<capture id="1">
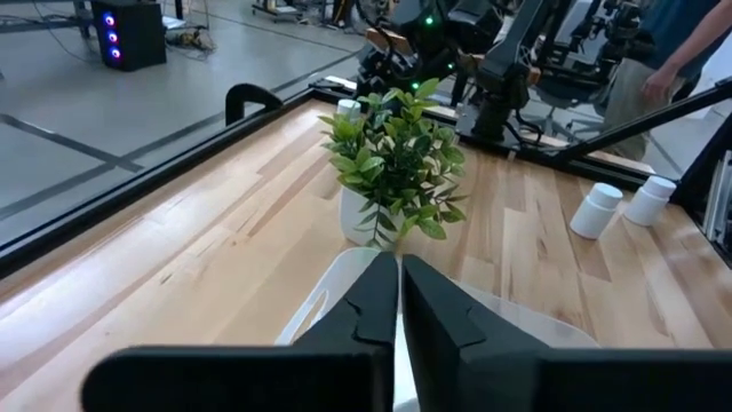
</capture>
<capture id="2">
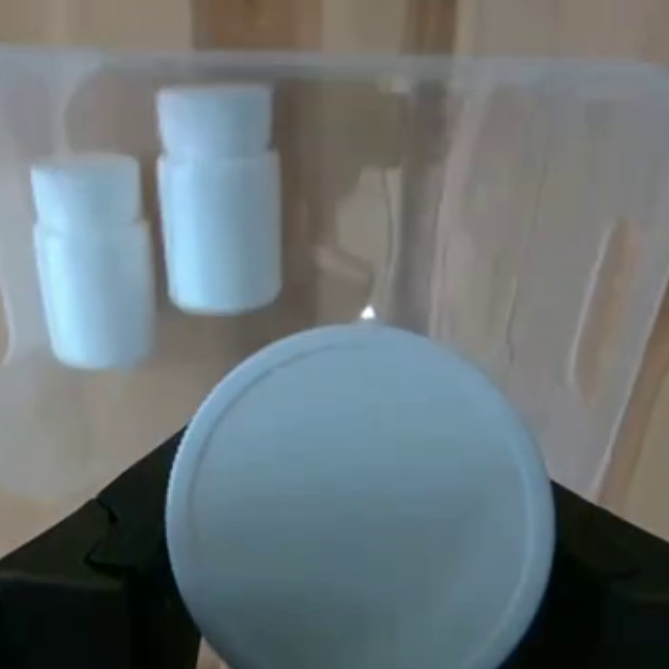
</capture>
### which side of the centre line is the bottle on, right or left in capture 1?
right

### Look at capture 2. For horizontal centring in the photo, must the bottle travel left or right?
right

